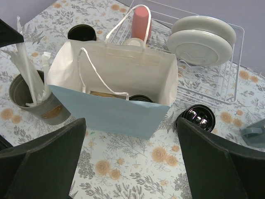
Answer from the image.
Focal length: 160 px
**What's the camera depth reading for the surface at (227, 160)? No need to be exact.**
Approx. 0.07 m

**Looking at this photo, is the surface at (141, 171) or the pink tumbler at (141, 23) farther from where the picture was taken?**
The pink tumbler at (141, 23)

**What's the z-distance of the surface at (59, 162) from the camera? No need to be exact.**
Approx. 0.10 m

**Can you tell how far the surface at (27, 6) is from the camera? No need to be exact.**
Approx. 0.68 m

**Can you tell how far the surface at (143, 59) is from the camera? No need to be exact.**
Approx. 0.34 m

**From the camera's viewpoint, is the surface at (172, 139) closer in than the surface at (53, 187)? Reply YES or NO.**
NO

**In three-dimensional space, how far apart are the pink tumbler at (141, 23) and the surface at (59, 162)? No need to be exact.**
Approx. 0.55 m

